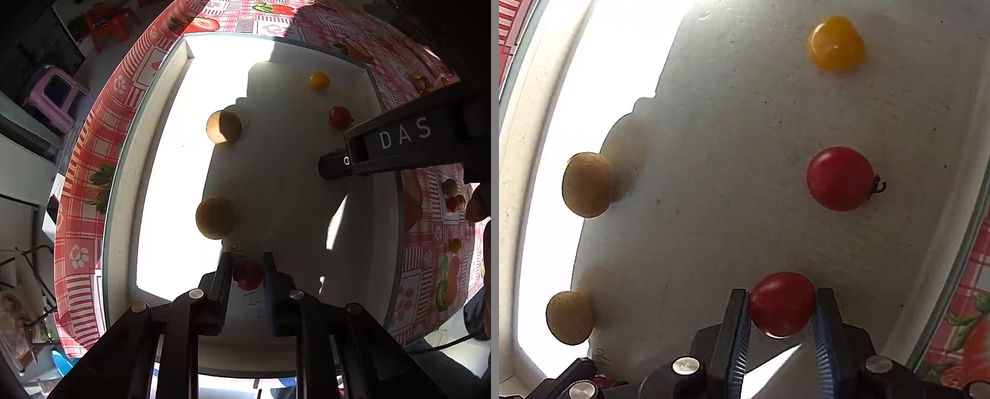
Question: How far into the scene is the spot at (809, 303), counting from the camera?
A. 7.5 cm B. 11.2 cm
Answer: B.

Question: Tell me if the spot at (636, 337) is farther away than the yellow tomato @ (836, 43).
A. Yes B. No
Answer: A.

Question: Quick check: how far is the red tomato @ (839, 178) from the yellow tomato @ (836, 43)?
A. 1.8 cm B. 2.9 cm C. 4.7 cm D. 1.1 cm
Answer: C.

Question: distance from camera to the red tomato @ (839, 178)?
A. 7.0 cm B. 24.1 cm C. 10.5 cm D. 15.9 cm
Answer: C.

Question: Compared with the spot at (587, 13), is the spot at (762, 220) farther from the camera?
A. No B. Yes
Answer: A.

